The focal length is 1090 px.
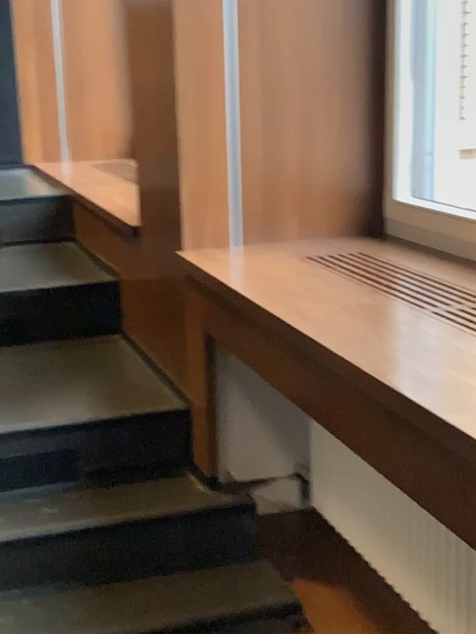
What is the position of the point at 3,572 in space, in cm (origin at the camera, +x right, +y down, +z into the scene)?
(-61, 67, 283)

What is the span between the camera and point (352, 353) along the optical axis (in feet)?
6.86

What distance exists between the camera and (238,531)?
9.96 ft

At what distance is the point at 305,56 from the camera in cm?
309

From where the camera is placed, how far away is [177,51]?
10.2ft

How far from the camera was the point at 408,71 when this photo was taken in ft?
10.4

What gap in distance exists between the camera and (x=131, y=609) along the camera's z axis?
9.01ft

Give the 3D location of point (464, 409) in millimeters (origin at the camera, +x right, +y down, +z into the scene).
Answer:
(351, 143, 1718)

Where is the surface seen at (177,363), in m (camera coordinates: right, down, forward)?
(-0.19, 0.15, 3.43)

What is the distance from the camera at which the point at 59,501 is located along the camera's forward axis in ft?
10.0

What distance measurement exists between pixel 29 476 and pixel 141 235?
3.72ft

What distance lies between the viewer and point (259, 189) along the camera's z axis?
3154 millimetres

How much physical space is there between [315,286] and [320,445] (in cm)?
83

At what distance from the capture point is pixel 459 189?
3.29 meters
